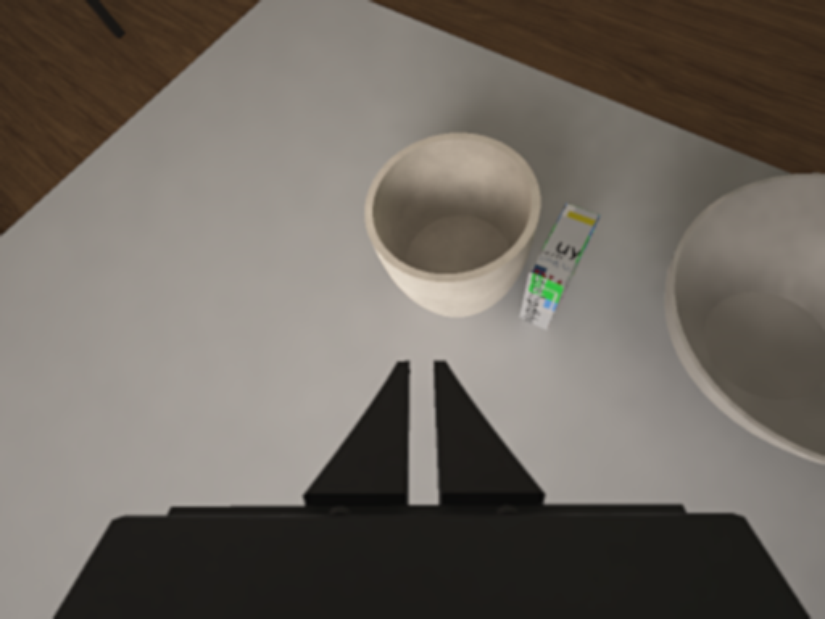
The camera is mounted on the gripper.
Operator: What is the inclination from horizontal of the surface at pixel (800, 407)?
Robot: approx. 42 deg
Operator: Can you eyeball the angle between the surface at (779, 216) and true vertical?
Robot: approx. 28 deg
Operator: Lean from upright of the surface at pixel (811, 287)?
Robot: approx. 46 deg
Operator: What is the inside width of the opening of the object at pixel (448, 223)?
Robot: approx. 0.090 m
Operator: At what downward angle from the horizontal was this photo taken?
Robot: approx. 67 deg
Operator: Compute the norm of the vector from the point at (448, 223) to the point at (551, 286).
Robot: approx. 0.116 m
